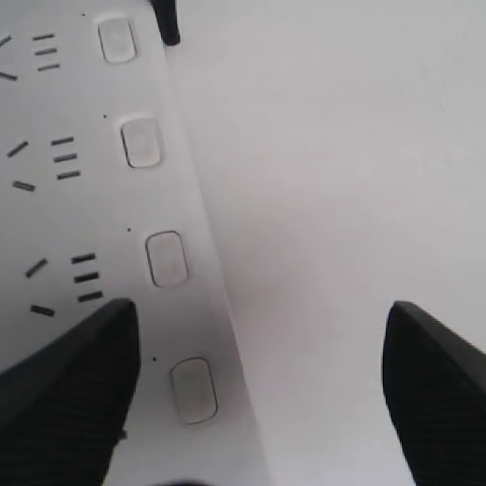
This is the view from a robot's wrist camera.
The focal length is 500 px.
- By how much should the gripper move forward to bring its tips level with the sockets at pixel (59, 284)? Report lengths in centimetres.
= 3.8
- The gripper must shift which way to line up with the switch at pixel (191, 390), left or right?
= left
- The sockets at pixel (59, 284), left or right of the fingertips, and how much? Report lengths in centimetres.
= left 6.1
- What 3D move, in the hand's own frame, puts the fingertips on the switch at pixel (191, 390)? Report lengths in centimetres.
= left 2.0, down 2.5, forward 2.0
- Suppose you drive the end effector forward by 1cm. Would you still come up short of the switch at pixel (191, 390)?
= Yes.
